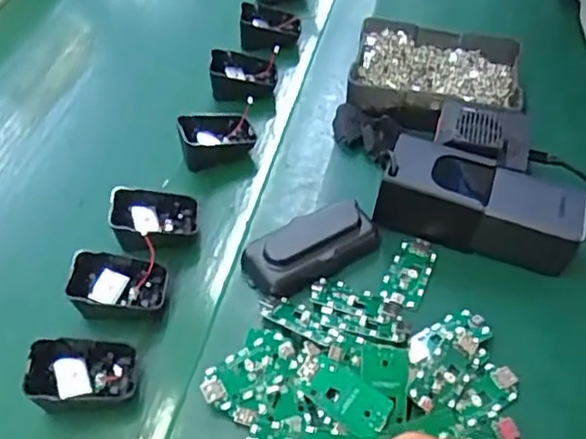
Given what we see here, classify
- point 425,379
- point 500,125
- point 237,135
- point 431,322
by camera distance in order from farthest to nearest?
point 237,135, point 500,125, point 431,322, point 425,379

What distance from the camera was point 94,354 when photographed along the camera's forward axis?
0.440m

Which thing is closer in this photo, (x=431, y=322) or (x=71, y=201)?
(x=431, y=322)

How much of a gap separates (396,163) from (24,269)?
309mm

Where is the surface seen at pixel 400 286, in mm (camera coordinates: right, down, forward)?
(83, 52, 487)

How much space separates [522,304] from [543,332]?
2.5 centimetres

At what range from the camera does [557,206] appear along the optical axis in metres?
0.477

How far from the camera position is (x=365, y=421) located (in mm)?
405

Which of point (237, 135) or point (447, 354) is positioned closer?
point (447, 354)

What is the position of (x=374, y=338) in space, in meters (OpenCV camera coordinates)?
(0.057, 0.083, 0.441)

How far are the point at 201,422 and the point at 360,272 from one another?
16.3 cm

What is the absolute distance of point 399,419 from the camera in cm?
40.9

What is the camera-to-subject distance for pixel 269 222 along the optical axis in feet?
1.716

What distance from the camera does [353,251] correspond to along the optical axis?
1.628ft

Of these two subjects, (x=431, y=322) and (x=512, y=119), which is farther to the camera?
(x=512, y=119)

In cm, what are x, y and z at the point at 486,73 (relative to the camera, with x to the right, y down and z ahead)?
(19.2, -14.5, 61.9)

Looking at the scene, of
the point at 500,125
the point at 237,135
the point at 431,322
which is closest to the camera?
the point at 431,322

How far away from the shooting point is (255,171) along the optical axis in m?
0.604

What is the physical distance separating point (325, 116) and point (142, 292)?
255mm

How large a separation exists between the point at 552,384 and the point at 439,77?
1.045 ft

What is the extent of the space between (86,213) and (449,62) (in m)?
0.382

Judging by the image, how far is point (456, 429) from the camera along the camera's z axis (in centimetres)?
40.8

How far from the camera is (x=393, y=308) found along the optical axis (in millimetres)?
470
